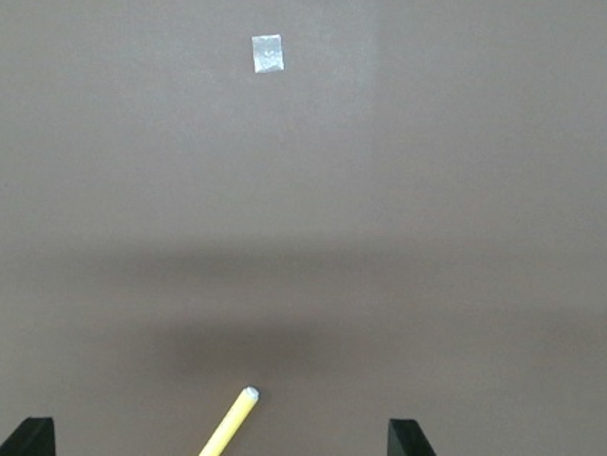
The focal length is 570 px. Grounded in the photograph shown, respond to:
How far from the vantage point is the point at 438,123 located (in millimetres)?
493

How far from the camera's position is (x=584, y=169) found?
0.508 metres

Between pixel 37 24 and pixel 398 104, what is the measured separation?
0.314 meters

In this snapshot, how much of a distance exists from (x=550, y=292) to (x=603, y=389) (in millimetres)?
108

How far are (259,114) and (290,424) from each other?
0.933 ft

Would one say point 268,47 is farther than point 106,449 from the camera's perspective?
No

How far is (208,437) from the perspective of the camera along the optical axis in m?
0.523

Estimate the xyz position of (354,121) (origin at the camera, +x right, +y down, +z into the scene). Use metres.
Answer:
(0.043, -0.091, 0.487)

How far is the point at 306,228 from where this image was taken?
0.499 m

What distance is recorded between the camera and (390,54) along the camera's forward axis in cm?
48.1

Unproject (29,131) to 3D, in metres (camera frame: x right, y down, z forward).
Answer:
(-0.237, -0.083, 0.469)

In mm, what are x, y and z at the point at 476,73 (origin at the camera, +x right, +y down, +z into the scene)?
(146, -131, 488)

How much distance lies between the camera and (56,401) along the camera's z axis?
1.666ft

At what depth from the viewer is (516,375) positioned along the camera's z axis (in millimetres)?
534

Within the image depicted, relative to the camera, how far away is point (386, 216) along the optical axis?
502 mm

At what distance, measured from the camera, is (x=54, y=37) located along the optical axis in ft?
1.502

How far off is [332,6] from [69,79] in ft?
0.760

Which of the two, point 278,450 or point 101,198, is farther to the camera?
point 278,450

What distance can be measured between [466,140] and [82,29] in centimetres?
34.1

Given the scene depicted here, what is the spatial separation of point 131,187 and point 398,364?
28.8cm

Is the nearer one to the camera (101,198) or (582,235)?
(101,198)
